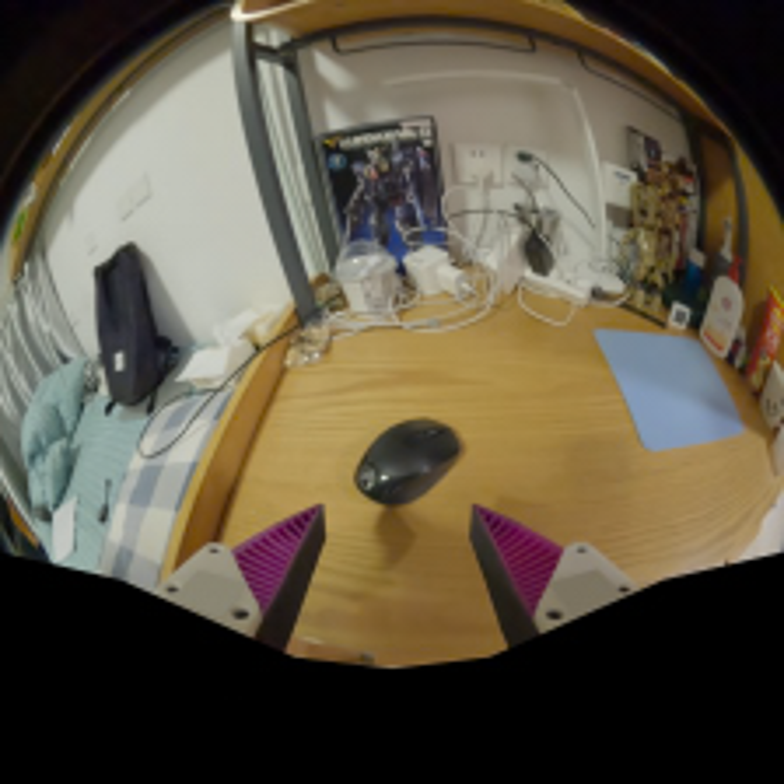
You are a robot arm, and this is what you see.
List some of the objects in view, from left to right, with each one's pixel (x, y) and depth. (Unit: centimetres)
- clear plastic container: [365, 271]; 41.7 cm
- model kit box: [383, 180]; 41.5 cm
- black computer mouse: [407, 460]; 25.1 cm
- white power adapter: [425, 264]; 45.6 cm
- white power adapter: [453, 281]; 44.7 cm
- white wall socket: [474, 162]; 42.5 cm
- white wall socket: [533, 176]; 41.1 cm
- white power strip: [554, 285]; 42.6 cm

